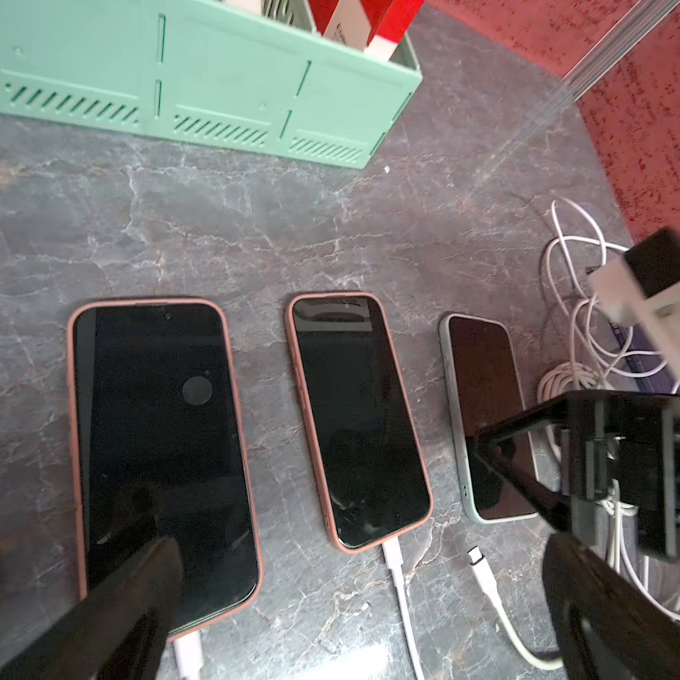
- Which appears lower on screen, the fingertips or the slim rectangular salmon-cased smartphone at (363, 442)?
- the fingertips
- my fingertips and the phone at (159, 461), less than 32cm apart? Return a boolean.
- true
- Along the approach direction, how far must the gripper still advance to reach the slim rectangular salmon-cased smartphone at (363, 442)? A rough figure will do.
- 13cm
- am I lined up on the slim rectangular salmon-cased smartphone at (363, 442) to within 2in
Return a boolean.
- false
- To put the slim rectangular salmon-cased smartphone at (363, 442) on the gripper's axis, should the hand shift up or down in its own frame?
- down
